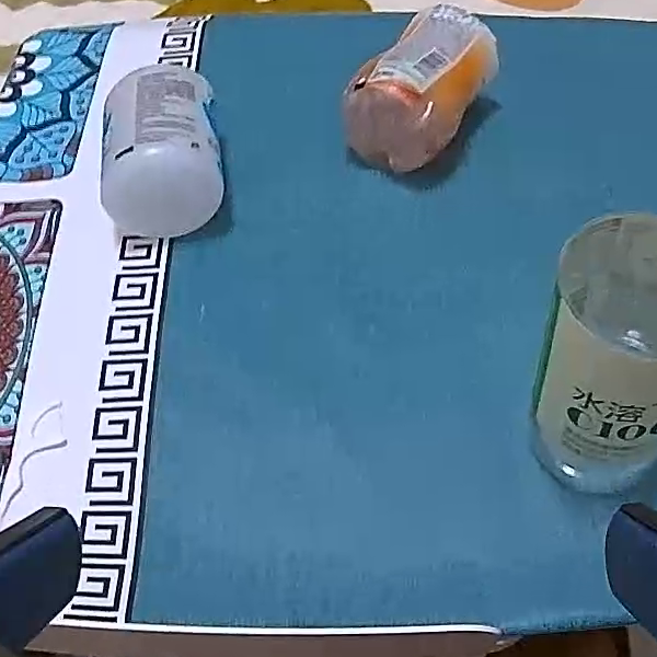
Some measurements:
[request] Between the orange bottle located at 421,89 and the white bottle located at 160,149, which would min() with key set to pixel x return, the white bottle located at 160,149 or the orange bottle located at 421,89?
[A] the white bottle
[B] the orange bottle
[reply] [A]
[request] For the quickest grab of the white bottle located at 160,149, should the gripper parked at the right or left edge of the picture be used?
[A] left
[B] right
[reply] [A]
